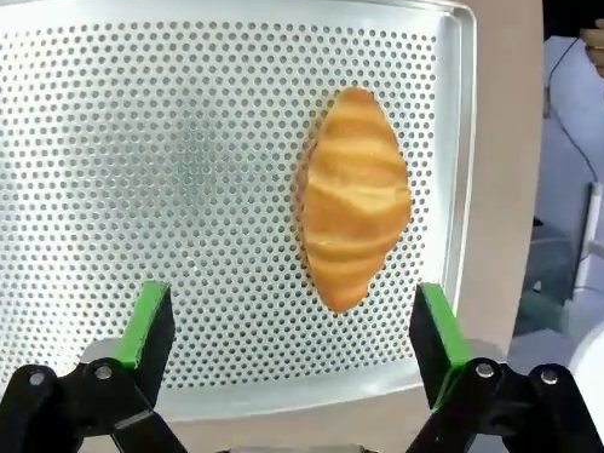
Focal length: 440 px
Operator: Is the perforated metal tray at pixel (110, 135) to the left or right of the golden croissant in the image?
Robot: left
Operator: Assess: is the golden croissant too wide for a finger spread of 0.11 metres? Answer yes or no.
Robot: no
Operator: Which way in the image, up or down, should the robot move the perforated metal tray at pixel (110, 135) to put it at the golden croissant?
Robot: down
